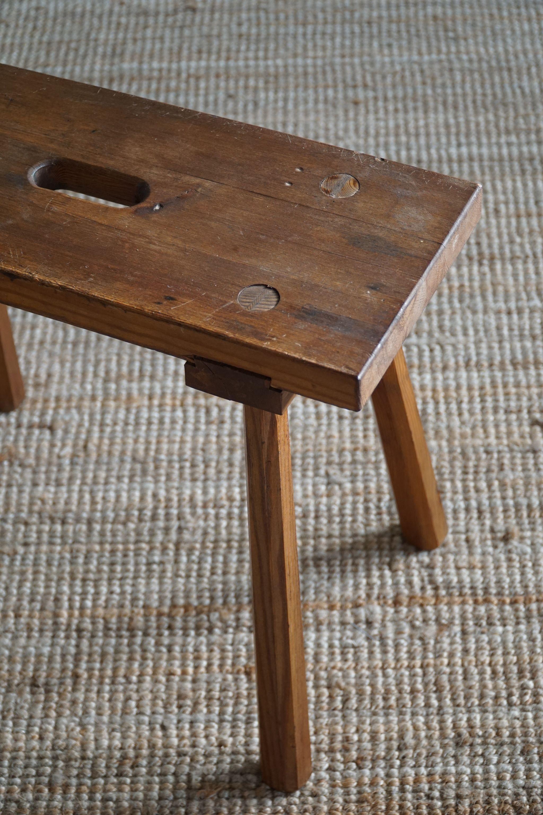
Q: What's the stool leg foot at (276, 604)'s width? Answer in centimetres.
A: 3.7 cm
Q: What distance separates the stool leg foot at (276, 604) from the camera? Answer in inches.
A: 42.6 in
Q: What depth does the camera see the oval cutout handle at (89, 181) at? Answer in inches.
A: 45.5 in
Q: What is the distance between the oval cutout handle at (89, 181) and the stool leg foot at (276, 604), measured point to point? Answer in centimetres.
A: 39.5 cm
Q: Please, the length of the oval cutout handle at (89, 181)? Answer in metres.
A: 0.101 m
